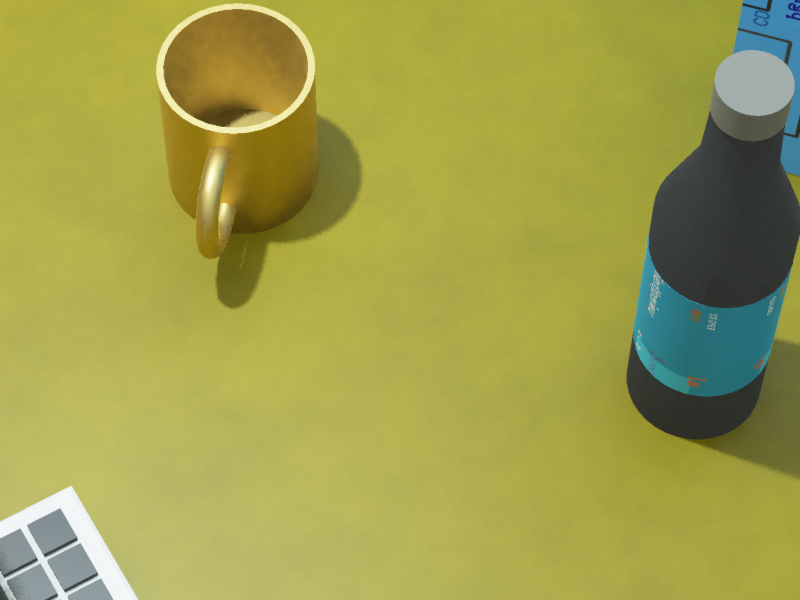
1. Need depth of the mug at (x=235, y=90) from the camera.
About 1.3 m
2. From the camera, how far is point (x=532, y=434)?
About 1.2 m
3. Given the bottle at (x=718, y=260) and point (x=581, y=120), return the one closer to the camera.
The bottle at (x=718, y=260)
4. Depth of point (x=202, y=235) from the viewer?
About 1.2 m
